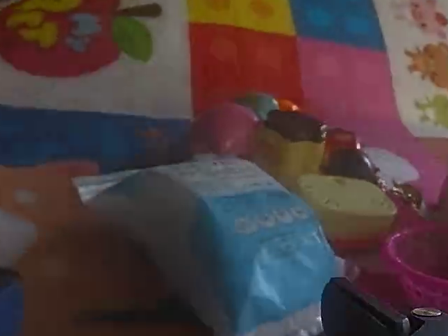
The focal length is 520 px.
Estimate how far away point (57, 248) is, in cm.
24.2
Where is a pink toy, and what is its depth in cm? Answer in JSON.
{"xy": [224, 129], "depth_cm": 30.3}
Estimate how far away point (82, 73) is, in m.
0.380
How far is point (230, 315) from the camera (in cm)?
17.4
